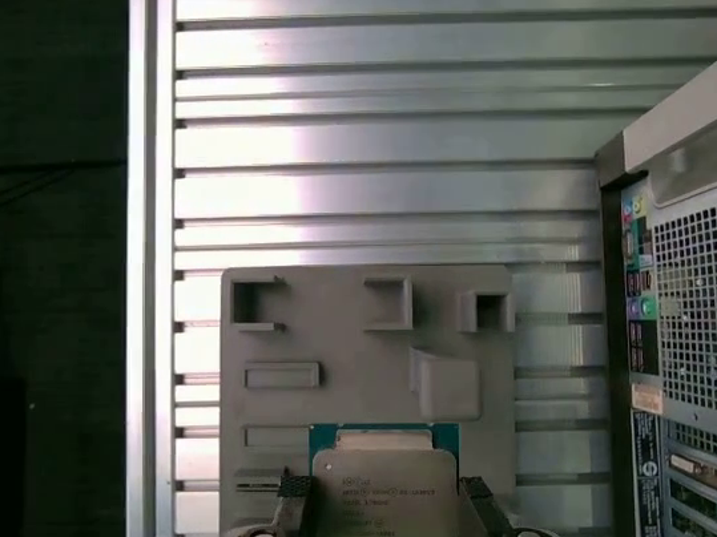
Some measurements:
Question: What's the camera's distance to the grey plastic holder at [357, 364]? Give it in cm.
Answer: 39.0cm

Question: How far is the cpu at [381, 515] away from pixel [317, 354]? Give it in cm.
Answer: 24.5cm

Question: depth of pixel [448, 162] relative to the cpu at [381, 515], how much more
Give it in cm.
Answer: 26.4cm

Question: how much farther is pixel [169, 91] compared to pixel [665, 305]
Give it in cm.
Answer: 8.7cm

